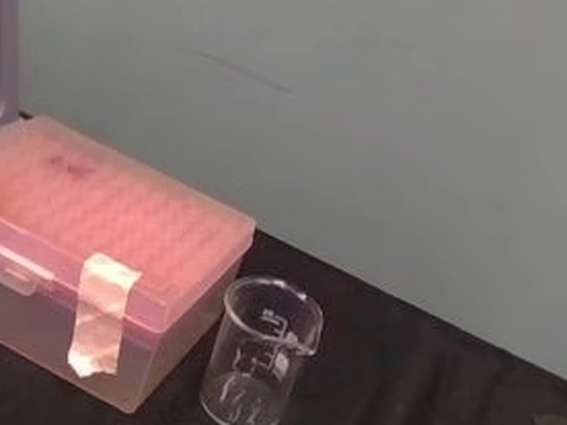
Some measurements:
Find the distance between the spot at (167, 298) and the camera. About 29.3 cm.
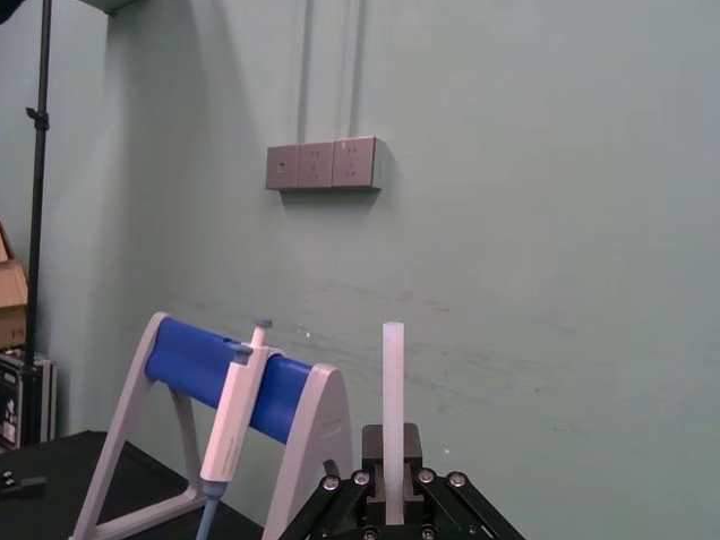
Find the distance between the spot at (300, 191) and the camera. About 90.3 cm.
